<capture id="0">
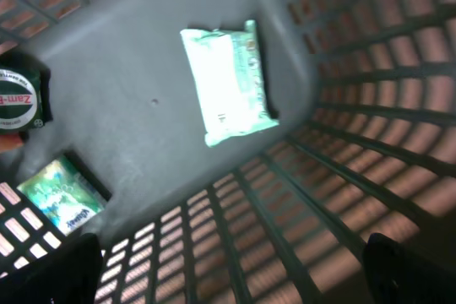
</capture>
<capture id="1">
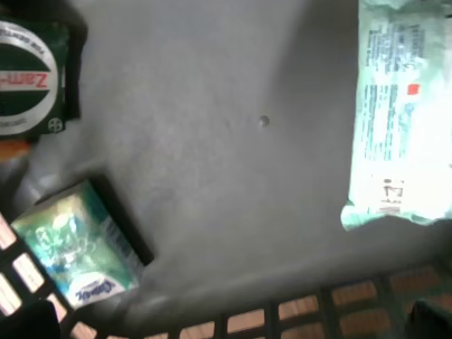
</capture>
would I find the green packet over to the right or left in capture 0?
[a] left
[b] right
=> a
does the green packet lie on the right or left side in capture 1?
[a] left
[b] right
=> b
